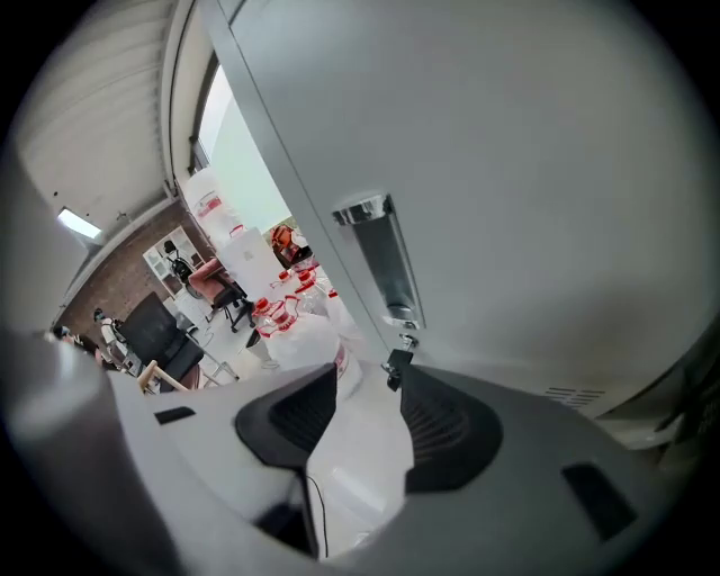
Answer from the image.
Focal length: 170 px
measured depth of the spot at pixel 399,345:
7.0 inches
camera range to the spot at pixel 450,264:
3.2 inches
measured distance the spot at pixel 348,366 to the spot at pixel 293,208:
28.6 inches
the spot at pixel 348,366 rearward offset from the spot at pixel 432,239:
24.8 inches
